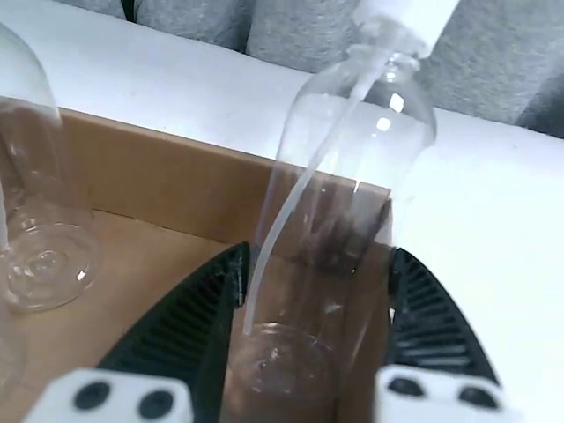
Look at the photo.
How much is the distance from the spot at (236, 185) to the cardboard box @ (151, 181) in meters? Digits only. 0.040
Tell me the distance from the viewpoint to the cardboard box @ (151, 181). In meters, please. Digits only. 0.180
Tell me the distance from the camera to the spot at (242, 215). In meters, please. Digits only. 0.186
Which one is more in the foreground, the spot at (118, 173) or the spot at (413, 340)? spot at (413, 340)
